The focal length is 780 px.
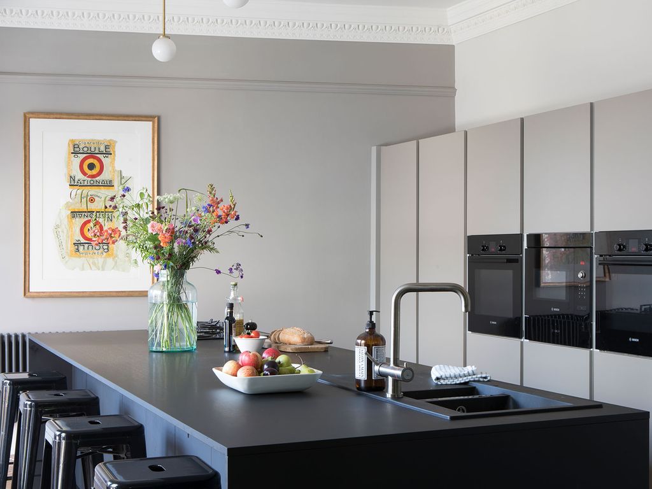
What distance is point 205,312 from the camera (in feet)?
17.8

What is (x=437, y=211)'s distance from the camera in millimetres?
4956

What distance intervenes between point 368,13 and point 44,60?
87.9 inches

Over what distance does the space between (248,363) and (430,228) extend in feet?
9.46

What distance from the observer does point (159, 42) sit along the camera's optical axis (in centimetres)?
388

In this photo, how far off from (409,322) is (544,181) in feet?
5.04

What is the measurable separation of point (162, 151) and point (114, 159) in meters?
0.32

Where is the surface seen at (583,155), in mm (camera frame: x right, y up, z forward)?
(1307, 454, 3897)

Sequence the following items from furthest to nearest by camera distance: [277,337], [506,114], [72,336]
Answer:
[506,114], [72,336], [277,337]

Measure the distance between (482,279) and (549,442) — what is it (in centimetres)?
279

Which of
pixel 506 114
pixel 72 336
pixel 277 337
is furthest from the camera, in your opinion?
pixel 506 114

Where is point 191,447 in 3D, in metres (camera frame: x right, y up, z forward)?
(-0.41, -0.63, 2.42)

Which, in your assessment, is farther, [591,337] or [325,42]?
[325,42]

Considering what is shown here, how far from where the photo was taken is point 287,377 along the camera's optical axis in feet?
7.46

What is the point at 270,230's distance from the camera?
5.50m

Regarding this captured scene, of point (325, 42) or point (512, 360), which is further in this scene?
point (325, 42)

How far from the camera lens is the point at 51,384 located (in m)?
3.70

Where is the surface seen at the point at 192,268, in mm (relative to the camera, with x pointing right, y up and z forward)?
(-925, -166, 5439)

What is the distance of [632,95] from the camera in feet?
11.8

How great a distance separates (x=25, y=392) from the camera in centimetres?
324

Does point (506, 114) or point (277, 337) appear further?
point (506, 114)

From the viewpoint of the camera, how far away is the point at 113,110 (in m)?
5.30

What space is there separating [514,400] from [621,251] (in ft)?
5.43
